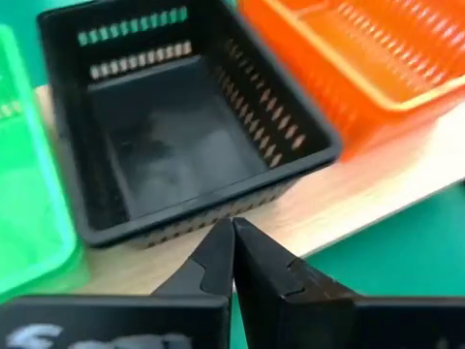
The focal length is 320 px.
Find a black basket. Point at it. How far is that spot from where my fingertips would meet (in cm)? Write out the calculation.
Where the fingertips would meet: at (230, 231), depth ≈ 10.9 cm
Black basket: at (195, 131), depth ≈ 21.3 cm
Forward = object depth − fingertip depth = 21.3 − 10.9 = 10.4 cm
Right of the fingertips ≈ -1.4 cm
Down from the fingertips ≈ -5.0 cm
Straight-line distance = √(forward² + right² + down²) = √(10.4² + (-1.4)² + (-5.0)²) = 11.6 cm
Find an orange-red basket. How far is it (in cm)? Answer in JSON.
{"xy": [388, 58], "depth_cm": 23.7}
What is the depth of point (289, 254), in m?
0.076
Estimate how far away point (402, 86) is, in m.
0.225
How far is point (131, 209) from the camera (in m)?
0.183
